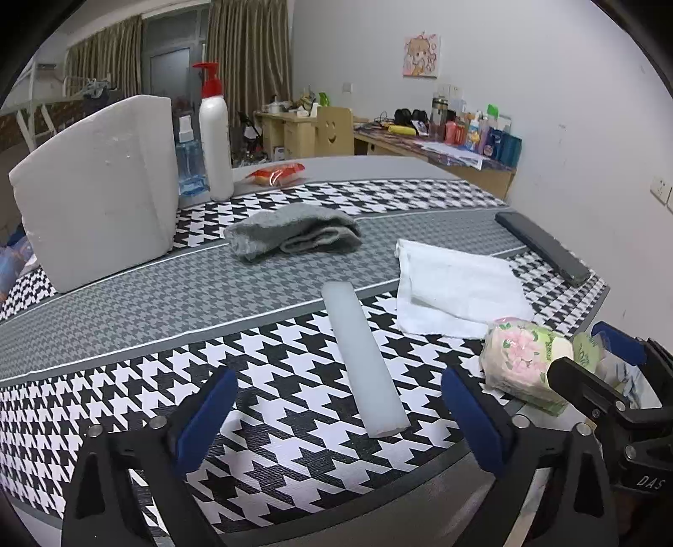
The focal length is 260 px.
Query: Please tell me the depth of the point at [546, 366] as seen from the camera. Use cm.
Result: 11.7 centimetres
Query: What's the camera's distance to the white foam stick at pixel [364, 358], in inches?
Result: 5.5 inches
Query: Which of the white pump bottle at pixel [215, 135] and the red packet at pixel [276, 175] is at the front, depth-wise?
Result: the white pump bottle
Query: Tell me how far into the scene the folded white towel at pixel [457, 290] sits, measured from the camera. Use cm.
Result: 18.1 centimetres
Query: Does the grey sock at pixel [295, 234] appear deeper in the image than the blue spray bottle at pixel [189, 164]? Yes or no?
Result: no
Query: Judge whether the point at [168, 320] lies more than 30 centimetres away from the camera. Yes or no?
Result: no
